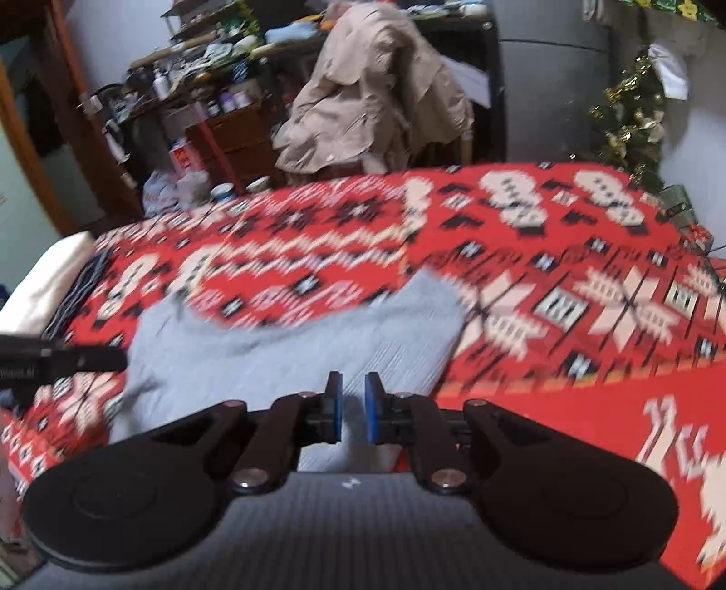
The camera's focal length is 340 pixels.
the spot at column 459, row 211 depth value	33.2cm
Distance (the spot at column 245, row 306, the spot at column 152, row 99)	196.9cm
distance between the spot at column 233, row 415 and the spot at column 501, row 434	6.6cm
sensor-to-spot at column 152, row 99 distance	147.7cm
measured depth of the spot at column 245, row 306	30.3cm
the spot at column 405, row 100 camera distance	80.6cm
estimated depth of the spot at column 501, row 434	6.7cm
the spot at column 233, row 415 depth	8.0cm
